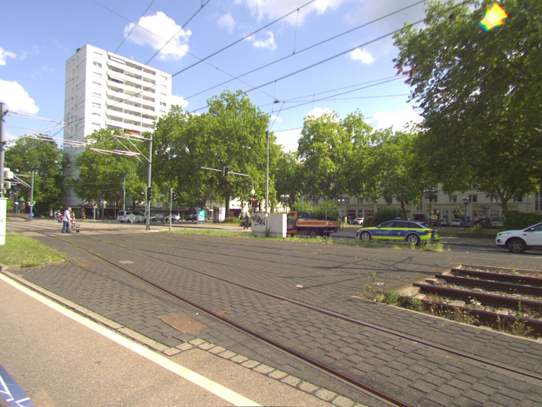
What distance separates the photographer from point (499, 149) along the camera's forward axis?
3026 cm

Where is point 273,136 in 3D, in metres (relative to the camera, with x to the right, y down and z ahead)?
(0.39, -12.25, 63.47)

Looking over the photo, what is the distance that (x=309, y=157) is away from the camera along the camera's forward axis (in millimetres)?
71800

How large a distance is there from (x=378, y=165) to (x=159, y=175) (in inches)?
1390

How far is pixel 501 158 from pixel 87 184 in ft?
251

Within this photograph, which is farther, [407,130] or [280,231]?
[407,130]

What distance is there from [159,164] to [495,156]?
42.2m

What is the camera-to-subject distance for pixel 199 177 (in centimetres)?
4739

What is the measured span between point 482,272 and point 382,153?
4901 centimetres

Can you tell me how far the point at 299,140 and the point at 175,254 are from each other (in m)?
62.4

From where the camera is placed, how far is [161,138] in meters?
49.7

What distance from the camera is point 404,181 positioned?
55.9m

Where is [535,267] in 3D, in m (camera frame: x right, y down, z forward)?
(7.97, 1.87, 10.38)

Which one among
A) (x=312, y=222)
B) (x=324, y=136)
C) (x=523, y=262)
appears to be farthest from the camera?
(x=324, y=136)

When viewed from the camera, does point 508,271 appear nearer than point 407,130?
Yes

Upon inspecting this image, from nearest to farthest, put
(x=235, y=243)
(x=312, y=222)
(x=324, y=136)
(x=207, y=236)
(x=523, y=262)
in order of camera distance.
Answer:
(x=523, y=262), (x=235, y=243), (x=207, y=236), (x=312, y=222), (x=324, y=136)

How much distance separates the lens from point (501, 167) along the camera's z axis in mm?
27474

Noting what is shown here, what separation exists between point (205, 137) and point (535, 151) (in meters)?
35.7

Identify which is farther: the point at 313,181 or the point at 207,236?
the point at 313,181

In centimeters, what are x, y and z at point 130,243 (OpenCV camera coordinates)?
(-669, 185, 1590)

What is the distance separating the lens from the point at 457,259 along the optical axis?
1167 cm

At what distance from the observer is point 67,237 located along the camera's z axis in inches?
760

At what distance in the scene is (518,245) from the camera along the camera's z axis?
16609 millimetres
